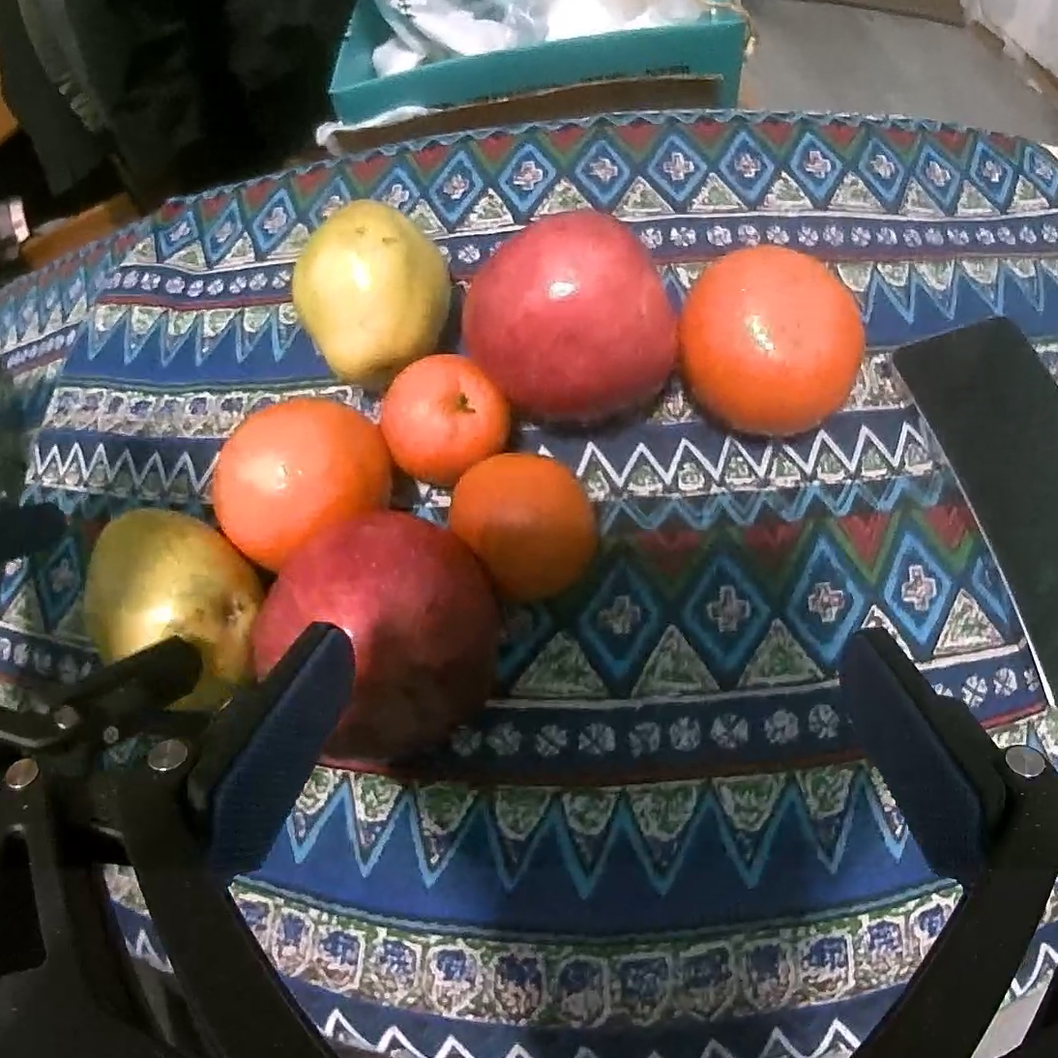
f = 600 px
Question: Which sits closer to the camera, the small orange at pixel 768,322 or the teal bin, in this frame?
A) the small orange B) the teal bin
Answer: A)

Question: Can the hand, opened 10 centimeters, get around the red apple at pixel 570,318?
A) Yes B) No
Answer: A)

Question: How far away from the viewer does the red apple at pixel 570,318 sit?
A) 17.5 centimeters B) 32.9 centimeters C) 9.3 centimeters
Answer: A)

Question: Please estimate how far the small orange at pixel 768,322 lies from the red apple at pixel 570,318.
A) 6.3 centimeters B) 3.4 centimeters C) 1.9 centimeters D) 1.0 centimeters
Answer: A)

